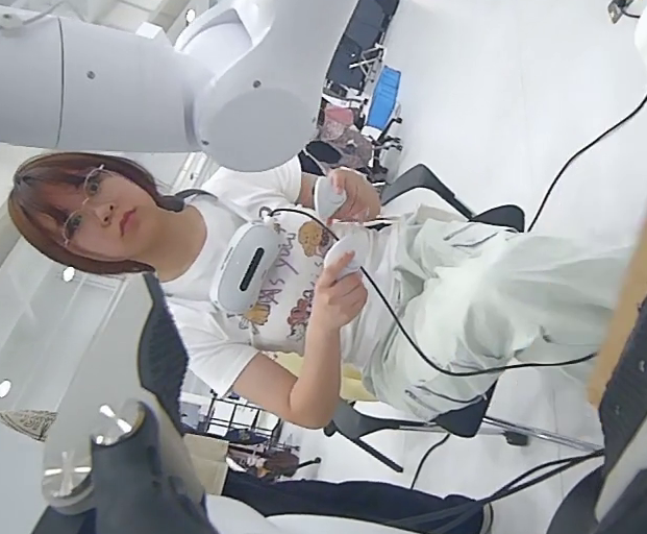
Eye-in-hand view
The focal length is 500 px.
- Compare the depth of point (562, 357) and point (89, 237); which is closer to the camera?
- point (562, 357)
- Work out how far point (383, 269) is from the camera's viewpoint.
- approx. 84.9 cm
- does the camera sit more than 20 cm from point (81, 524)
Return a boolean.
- false
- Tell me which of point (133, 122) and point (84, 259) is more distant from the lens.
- point (84, 259)
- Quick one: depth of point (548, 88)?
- approx. 183.3 cm
